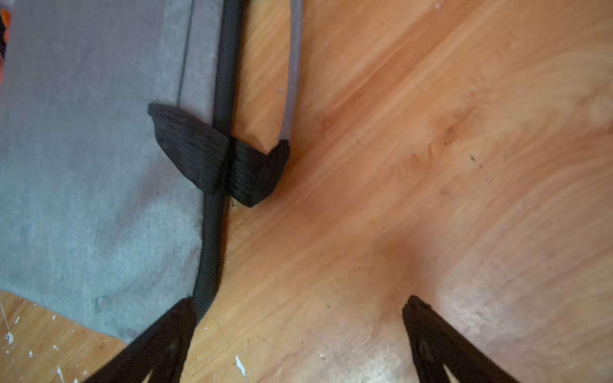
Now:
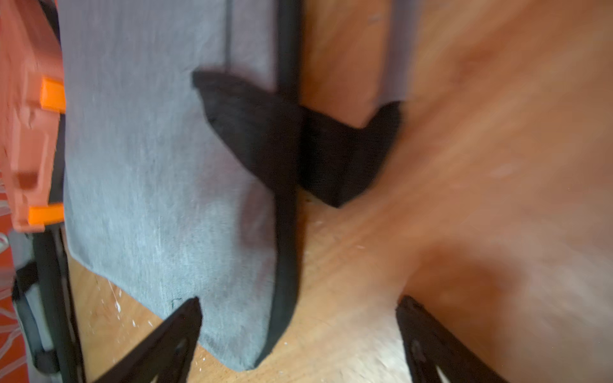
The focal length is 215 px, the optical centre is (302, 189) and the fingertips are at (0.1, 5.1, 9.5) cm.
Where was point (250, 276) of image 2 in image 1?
[179, 264]
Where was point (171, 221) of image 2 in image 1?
[109, 220]
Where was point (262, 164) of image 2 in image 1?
[198, 174]
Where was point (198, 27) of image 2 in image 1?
[159, 74]
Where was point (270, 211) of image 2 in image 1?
[201, 209]
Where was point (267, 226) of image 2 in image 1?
[197, 220]
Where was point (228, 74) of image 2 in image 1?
[178, 109]
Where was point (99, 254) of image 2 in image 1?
[8, 264]
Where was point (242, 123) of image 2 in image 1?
[187, 145]
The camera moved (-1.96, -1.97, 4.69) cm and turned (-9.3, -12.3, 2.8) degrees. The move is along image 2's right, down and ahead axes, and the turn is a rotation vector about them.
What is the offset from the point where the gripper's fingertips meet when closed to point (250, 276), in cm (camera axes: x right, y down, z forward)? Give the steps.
Match in image 1: (179, 264)
Lens distortion: small
With the camera's turn undone = (179, 264) rotated by (9.3, 12.3, -2.8) degrees = (240, 226)
Disparity in y = 226 - 276 = -50 px
Pixels from centre = 226 - 189 = 37 px
Depth = (focal length · move down - pixels from centre · move ahead) / disparity = (215 · (-1.97) - 37 · 4.69) / (-50) = (-423.55 - 173.53) / (-50) = -597.08 / (-50) = 11.9 cm
Right of the camera ≈ -2.9 cm
Down from the camera ≈ 4.5 cm
From the fingertips = (right, down, depth) - fingertips = (-2.9, 4.5, 11.9) - (0.1, 5.1, 9.5) = (-3.0, -0.6, 2.4) cm
Between the fingers? no
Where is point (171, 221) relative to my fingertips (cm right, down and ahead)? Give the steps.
Match in image 1: (109, 220)
Lens distortion: small
With the camera's turn undone = (109, 220) rotated by (9.3, 12.3, -2.8) degrees = (182, 190)
Disparity in y = 190 - 221 = -31 px
Pixels from centre = 190 - 189 = 1 px
Depth = (focal length · move down - pixels from centre · move ahead) / disparity = (215 · (-1.97) - 1 · 4.69) / (-31) = (-423.55 - 4.69) / (-31) = -428.24 / (-31) = 13.8 cm
Right of the camera ≈ -8.4 cm
Down from the camera ≈ 1.9 cm
From the fingertips = (right, down, depth) - fingertips = (-8.4, 1.9, 13.8) - (0.1, 5.1, 9.5) = (-8.5, -3.2, 4.3) cm
Between the fingers? no
